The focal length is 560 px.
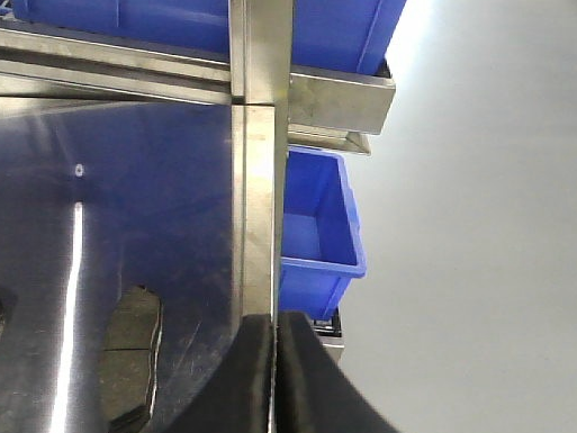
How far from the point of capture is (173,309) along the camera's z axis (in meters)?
0.399

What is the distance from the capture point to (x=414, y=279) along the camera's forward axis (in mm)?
1520

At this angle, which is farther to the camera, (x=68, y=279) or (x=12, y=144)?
(x=12, y=144)

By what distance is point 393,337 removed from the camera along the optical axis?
1.372 m

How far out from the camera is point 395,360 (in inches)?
52.07

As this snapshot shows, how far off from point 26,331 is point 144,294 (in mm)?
81

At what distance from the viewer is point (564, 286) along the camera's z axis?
153.5 centimetres

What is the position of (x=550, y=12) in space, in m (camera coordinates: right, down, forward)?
(1.335, -1.040, 2.908)

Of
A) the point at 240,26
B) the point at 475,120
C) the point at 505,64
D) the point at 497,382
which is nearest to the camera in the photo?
the point at 240,26

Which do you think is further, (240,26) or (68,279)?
(240,26)

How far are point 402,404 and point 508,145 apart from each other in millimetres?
1166

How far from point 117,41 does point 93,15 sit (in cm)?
4.7

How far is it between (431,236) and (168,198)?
1282mm

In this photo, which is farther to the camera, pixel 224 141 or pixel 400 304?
pixel 400 304

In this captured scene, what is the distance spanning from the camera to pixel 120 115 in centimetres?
57.9

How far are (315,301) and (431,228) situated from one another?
2.340 ft

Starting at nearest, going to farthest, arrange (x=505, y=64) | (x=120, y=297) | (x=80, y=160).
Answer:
(x=120, y=297) → (x=80, y=160) → (x=505, y=64)

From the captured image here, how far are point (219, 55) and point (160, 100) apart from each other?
0.086 meters

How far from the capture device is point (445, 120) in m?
2.120

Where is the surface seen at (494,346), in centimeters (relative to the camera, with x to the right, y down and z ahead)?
(49.7, 31.6, 137.2)

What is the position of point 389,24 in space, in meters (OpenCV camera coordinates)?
(0.118, -0.225, 0.659)

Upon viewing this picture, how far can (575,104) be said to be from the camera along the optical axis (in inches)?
89.29

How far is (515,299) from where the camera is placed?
1491 mm
